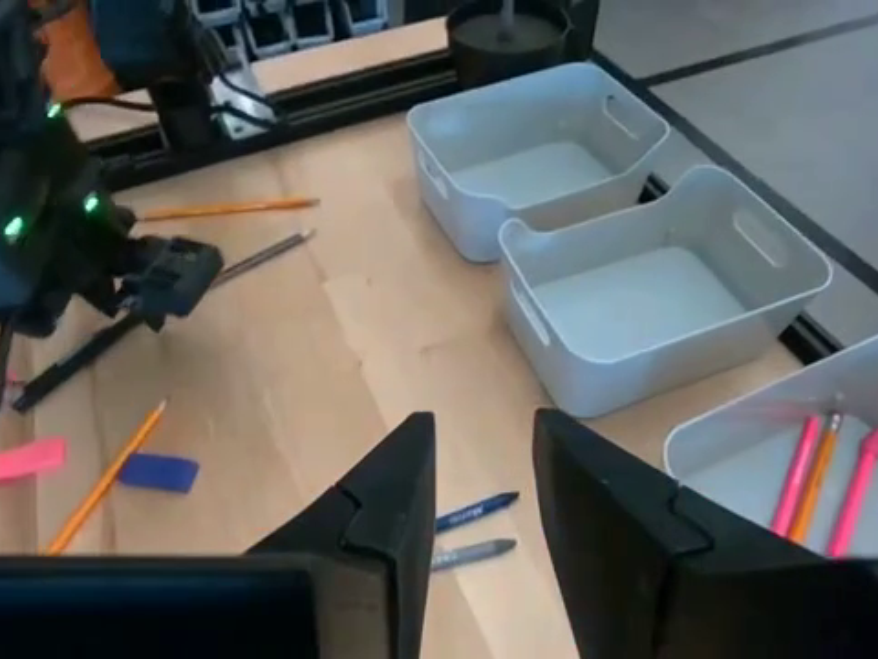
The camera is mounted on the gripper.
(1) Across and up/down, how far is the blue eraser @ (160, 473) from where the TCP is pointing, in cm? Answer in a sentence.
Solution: The alignment correction needed for the blue eraser @ (160, 473) in the gripper's frame is 19.0 cm left and 17.4 cm down.
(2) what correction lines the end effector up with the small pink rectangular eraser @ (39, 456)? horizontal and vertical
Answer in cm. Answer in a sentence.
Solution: For a straight-on approach to the small pink rectangular eraser @ (39, 456), shift the end effector 28.0 cm left and 16.9 cm down.
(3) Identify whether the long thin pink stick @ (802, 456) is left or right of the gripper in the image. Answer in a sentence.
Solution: The side of the gripper that the long thin pink stick @ (802, 456) is on is the right.
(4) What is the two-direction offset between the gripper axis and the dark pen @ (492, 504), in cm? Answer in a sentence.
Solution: Aiming the tool tip at the dark pen @ (492, 504) without moving forward requires 3.3 cm right and 18.0 cm down.
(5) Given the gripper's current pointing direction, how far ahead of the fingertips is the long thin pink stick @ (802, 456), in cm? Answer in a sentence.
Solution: Along the gripper's pointing direction, the long thin pink stick @ (802, 456) lies ahead of the fingertips by 23.3 cm.
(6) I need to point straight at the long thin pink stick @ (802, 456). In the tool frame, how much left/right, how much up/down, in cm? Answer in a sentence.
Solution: Aligning the claw with the long thin pink stick @ (802, 456) in gripper coordinates takes 23.4 cm right and 15.3 cm down.
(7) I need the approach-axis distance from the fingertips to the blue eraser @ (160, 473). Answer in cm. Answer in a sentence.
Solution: The axial distance from the jaws to the blue eraser @ (160, 473) is 24.4 cm.
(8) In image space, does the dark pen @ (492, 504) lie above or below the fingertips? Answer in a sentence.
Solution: In the frame, the dark pen @ (492, 504) is below the fingertips.
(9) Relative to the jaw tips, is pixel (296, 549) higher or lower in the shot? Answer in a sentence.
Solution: In the shot, pixel (296, 549) appears lower than the jaw tips.
